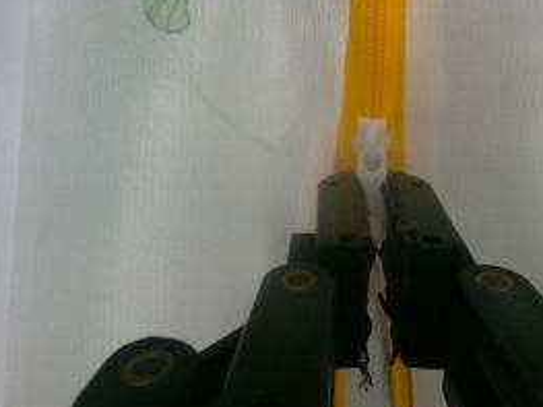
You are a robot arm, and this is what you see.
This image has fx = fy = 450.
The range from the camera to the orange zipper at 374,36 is 10 centimetres.
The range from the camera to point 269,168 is 11 centimetres.
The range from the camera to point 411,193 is 9 centimetres.
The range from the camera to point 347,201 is 9 centimetres.
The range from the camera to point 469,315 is 6 centimetres.
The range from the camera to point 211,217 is 11 centimetres.
